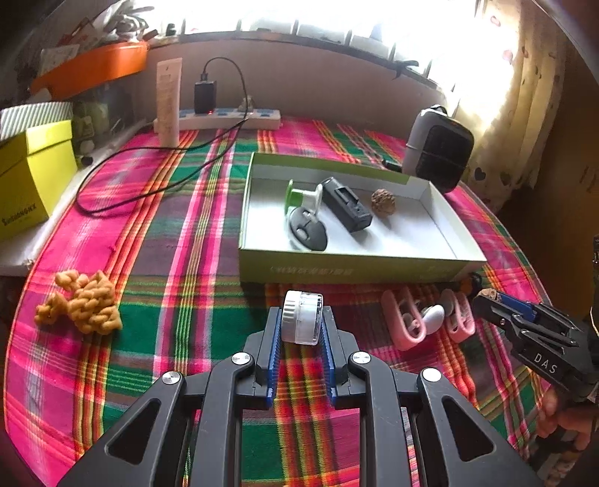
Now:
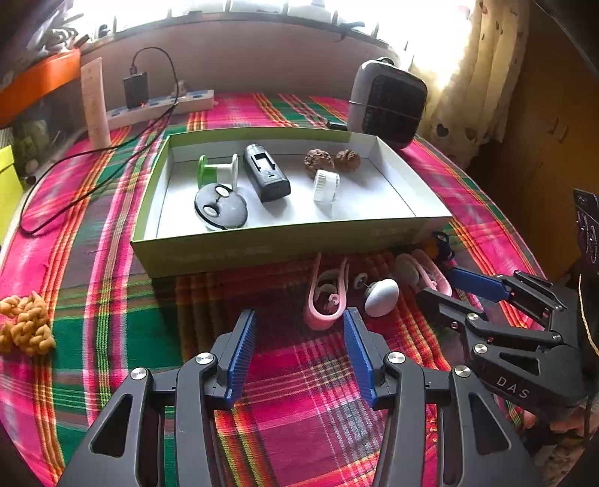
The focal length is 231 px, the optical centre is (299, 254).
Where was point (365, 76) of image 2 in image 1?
[424, 124]
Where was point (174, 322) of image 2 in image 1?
[263, 322]
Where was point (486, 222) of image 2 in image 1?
[512, 267]
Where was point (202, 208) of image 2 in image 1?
[296, 229]
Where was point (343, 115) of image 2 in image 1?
[396, 154]
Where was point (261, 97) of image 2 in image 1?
[322, 126]
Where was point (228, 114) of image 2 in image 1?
[294, 138]
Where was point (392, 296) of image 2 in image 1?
[438, 320]
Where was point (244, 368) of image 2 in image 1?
on the gripper
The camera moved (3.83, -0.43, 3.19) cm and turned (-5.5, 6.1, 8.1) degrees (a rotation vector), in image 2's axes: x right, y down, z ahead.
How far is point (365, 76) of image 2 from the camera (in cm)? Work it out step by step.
Match in image 1: (424, 124)
Lens distortion: too large to triangulate
Estimated depth ~ 23.1 cm
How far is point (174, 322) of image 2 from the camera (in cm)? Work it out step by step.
Match in image 1: (263, 322)
Lens distortion: too large to triangulate
Estimated depth ~ 11.5 cm
